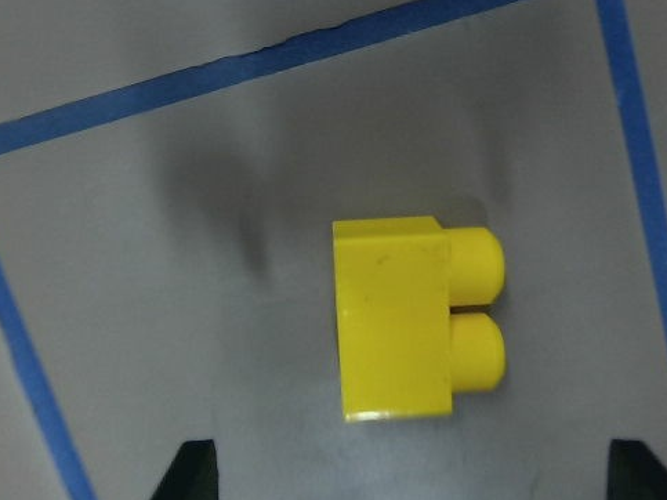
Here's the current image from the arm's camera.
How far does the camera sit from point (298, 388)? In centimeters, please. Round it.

around 25cm

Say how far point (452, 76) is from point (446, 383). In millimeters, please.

around 104mm

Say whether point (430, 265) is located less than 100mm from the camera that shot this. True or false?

false

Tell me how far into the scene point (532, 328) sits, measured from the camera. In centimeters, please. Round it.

around 24cm

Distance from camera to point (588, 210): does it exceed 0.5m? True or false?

false

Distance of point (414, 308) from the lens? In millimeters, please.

around 203mm

